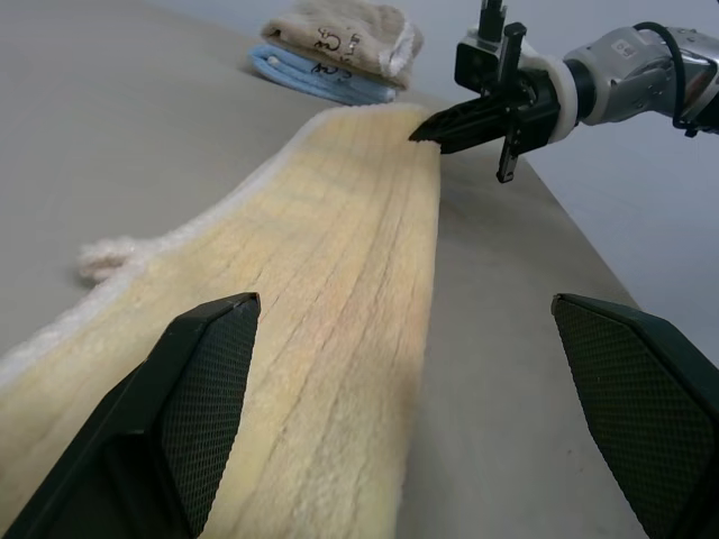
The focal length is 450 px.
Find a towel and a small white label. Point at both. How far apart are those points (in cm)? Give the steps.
Towel: at (333, 83), depth: about 45.3 cm
Small white label: at (622, 47), depth: about 30.4 cm
Gap in the image plane: about 21.4 cm
Depth gap = 45.3 - 30.4 = 14.9 cm
Total distance = sqrt(gap in the image plane^2 + depth gap^2) = sqrt(21.4^2 + 14.9^2) = 26.1 cm
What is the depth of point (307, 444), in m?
0.12
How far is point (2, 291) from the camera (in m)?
0.14
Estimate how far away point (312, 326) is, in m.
0.16
